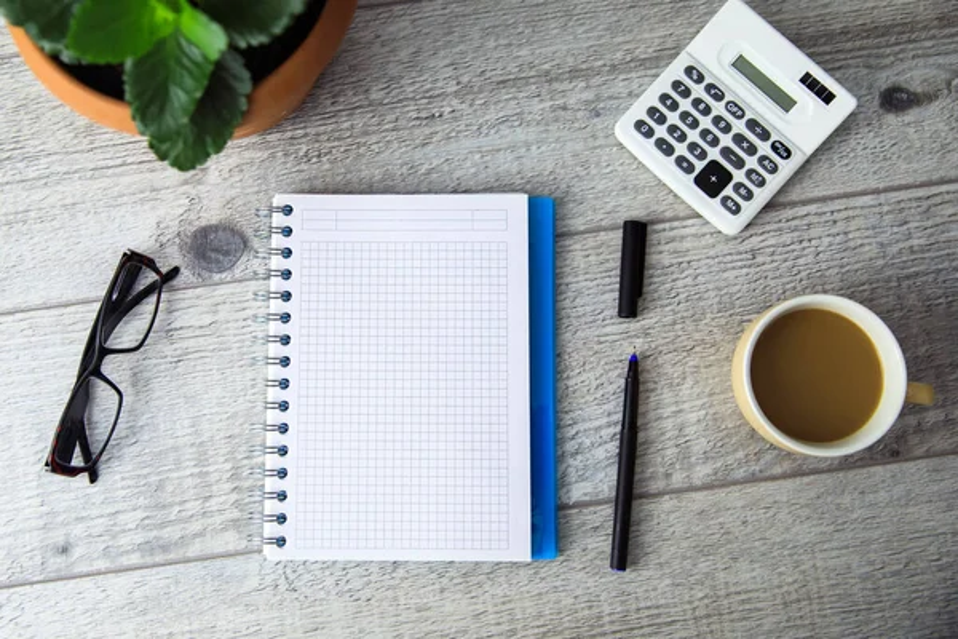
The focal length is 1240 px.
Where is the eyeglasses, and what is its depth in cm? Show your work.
Location: (101, 344)
Edge pixels: (66, 475), (147, 257)
Span in pixels = sqrt((147 - 66)^2 + (475 - 257)^2) = 233 px
Physical span ≈ 13.4 cm
Depth = focal length * physical span / span in pixels = 1240 * 13.4 / 233 = 71.3 cm
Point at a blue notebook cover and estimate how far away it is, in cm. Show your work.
Location: (542, 376)
Edge pixels: (542, 197), (545, 558)
Span in pixels = sqrt((545 - 542)^2 + (558 - 197)^2) = 361 px
Physical span ≈ 20.9 cm
Depth = focal length * physical span / span in pixels = 1240 * 20.9 / 361 = 71.8 cm
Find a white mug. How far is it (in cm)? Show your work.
Location: (888, 369)
Edge pixels: (732, 368), (931, 388)
Span in pixels = sqrt((931 - 732)^2 + (388 - 368)^2) = 200 px
Physical span ≈ 10.9 cm
Depth = focal length * physical span / span in pixels = 1240 * 10.9 / 200 = 67.6 cm
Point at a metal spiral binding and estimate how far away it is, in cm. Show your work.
Location: (277, 381)
Edge pixels: (273, 543), (277, 208)
Span in pixels = sqrt((277 - 273)^2 + (543 - 208)^2) = 335 px
Physical span ≈ 19.3 cm
Depth = focal length * physical span / span in pixels = 1240 * 19.3 / 335 = 71.4 cm
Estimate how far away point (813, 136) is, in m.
0.71
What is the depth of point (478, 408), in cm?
71.2
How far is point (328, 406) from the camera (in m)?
0.71
